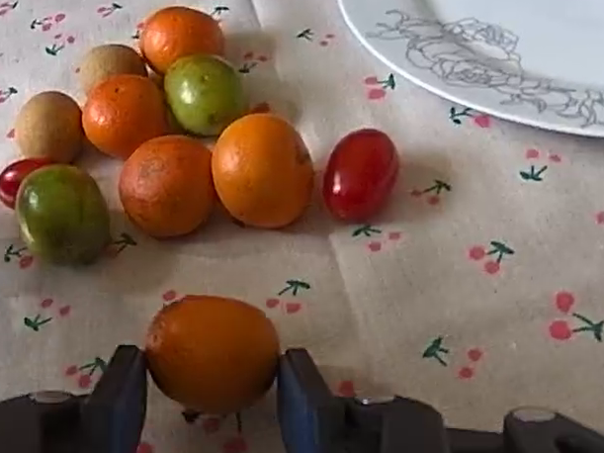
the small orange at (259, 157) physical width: 2.8 centimeters
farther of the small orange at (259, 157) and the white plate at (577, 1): The white plate
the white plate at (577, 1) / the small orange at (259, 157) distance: 15.3 centimeters
